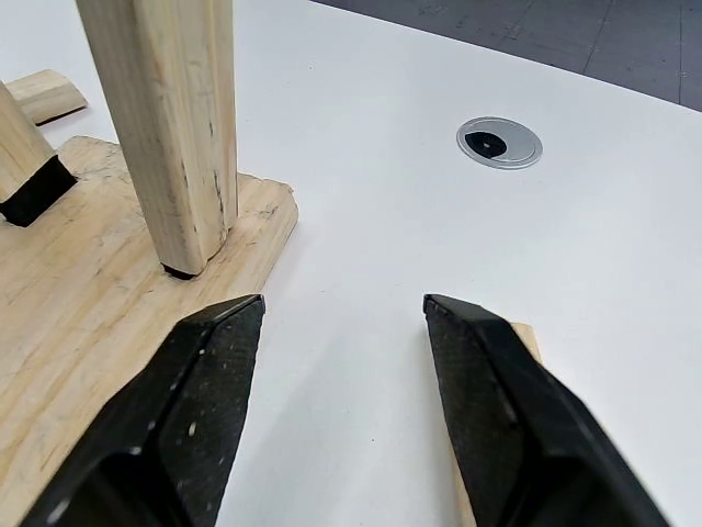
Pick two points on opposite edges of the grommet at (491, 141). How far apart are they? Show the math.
Actual size ≈ 6.0 cm
Opposite edges: (458, 138), (542, 147)
Size in the image = √((542 − 458)² + (147 − 138)²) = 84 px
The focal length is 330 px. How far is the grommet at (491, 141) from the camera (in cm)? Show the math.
Depth = focal length × actual size / size in the image = 330 × 6.0 / 84 = 23.6 cm
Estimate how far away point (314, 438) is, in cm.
13.5
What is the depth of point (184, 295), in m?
0.14
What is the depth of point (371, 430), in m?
0.14
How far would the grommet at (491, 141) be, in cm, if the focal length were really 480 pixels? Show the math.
Depth = focal length × actual size / size in the image = 480 × 6.0 / 84 = 34.3 cm
